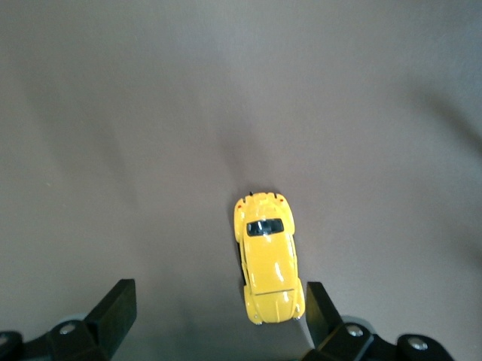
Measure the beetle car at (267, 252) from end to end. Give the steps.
Actual size ≈ 9.3 cm
Edge pixels: (259, 193), (277, 322)
Apparent size = √((277 - 259)² + (322 - 193)²) = 130 px
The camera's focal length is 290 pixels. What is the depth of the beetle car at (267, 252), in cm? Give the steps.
Distance = focal length × actual size / apparent size = 290 × 9.3 / 130 = 20.7 cm
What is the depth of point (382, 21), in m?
0.22
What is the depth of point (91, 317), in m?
0.11
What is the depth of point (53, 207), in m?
0.24
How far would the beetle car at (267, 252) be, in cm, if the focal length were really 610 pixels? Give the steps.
Distance = focal length × actual size / apparent size = 610 × 9.3 / 130 = 43.6 cm
